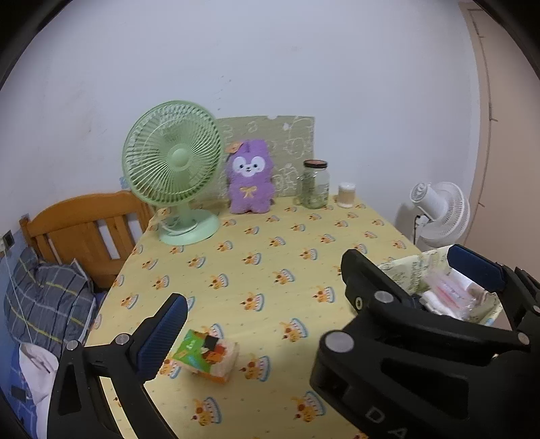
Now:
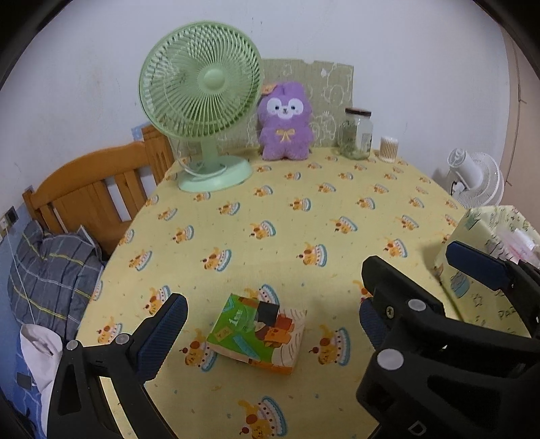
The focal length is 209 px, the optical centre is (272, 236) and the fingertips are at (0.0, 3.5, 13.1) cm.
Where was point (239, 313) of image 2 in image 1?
[193, 342]
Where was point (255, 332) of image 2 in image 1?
[202, 353]
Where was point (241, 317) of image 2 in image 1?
[194, 344]
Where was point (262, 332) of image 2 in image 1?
[206, 354]
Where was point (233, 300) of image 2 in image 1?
[190, 333]
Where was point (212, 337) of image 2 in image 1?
[175, 355]
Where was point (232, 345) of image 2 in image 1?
[187, 361]
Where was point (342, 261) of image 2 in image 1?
[274, 307]
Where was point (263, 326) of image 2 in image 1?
[207, 350]
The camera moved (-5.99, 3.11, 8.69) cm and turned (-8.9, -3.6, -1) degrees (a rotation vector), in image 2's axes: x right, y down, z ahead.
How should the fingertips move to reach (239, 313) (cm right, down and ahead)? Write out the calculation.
In image 1: (193, 342)
Lens distortion: too large to triangulate
Estimated depth ≈ 16.3 cm
Right of the camera ≈ -2.8 cm
Down from the camera ≈ 6.4 cm
From the fingertips = (right, down, depth) − fingertips = (-2.8, 6.4, 16.3) − (0.0, 3.5, 13.1) = (-2.8, 2.9, 3.2) cm
If I closed now, would that point be between the fingertips? no
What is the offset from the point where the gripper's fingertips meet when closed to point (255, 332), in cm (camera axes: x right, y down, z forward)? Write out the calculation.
In image 1: (202, 353)
Lens distortion: too large to triangulate
Estimated depth ≈ 14.9 cm
Right of the camera ≈ -1.3 cm
Down from the camera ≈ 7.4 cm
From the fingertips = (right, down, depth) − fingertips = (-1.3, 7.4, 14.9) − (0.0, 3.5, 13.1) = (-1.3, 3.9, 1.8) cm
If I closed now, would that point be between the fingertips? no
